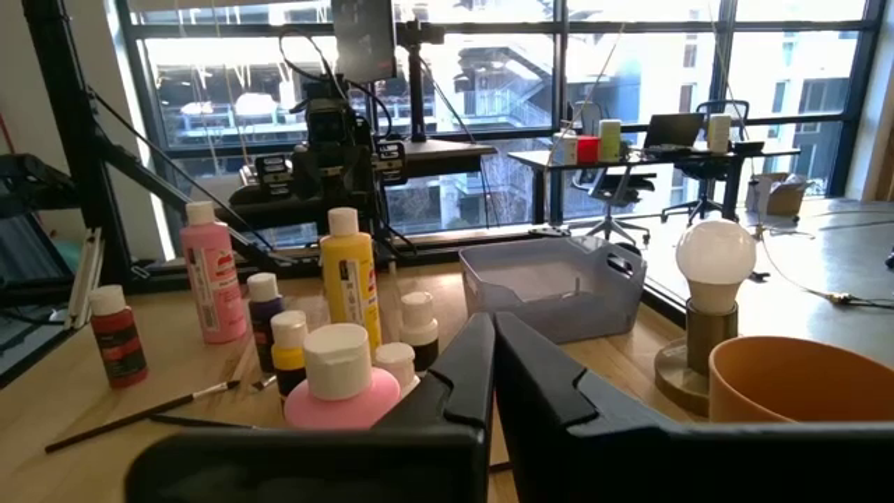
- Planning a pinch grasp: is the white cap at (337,343) narrower than the 5 cm finger gap? Write 1 for yes and 0 for no.
- 1
- From end to end, how long is the pink bottle at (203,236)? Reply in plain English.
- 16.4 cm.
- Distance from camera: which is greater, the orange cup or the pink bottle at (203,236)? Reply in plain English.
- Looks like the pink bottle.
- Need depth of the white cap at (337,343) from the camera. Reply in plain English.
- Close to 18.6 cm.
- Please compute the straight-line distance between the white cap at (337,343) and the orange cup at (787,379). Reply in plain English.
- roughly 24.5 cm
